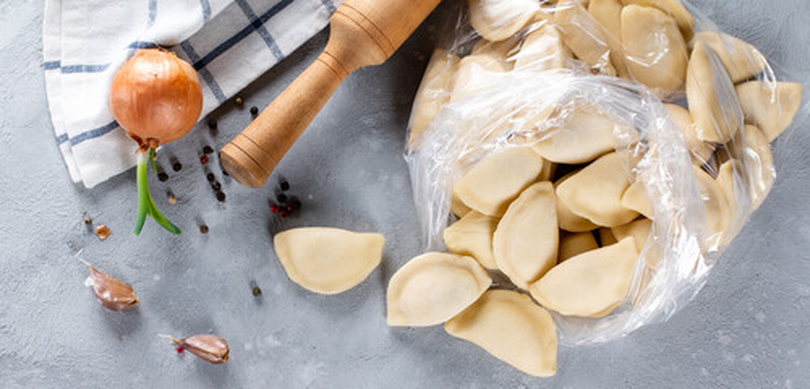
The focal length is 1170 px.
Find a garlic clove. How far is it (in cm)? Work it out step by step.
Pixel: (206, 347)
Edge pixels: (169, 337), (229, 354)
Apparent size = √((229 − 169)² + (354 − 337)²) = 62 px
Actual size ≈ 4.3 cm
Depth = focal length × actual size / apparent size = 1170 × 4.3 / 62 = 81.1 cm
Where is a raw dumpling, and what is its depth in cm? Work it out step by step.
Pixel: (511, 331)
Edge pixels: (465, 310), (556, 354)
Apparent size = √((556 − 465)² + (354 − 310)²) = 101 px
Actual size ≈ 6.7 cm
Depth = focal length × actual size / apparent size = 1170 × 6.7 / 101 = 77.6 cm
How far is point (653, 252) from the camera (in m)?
0.733
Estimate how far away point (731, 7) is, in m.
0.816
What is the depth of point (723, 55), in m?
0.748
